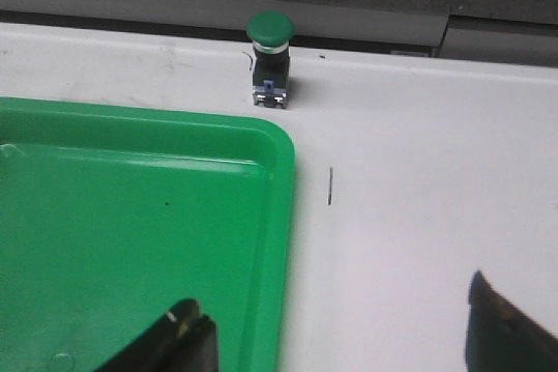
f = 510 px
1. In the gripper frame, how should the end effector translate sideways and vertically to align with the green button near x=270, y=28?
left: 5.1 centimetres / up: 5.1 centimetres
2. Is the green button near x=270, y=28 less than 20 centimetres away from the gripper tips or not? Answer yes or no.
no
